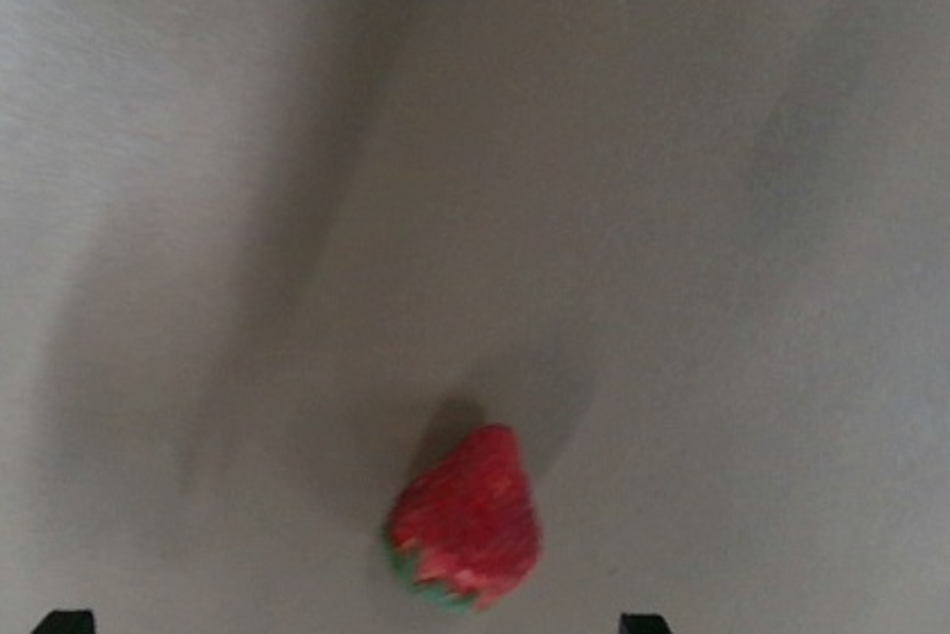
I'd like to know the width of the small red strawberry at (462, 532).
about 0.033 m

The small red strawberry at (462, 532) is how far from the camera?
about 0.180 m

